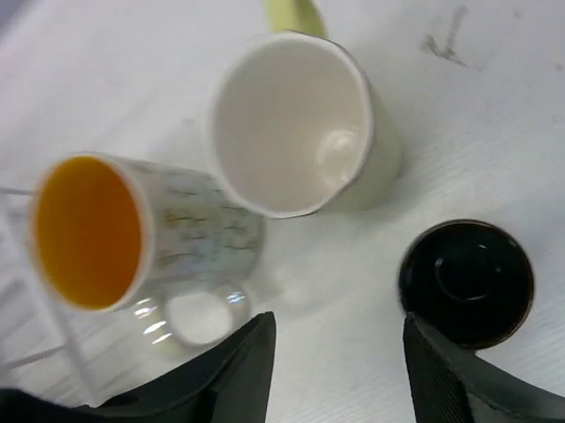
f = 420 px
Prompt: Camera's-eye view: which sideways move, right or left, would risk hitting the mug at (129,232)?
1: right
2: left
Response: 2

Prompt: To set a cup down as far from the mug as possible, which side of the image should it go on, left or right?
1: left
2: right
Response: 2

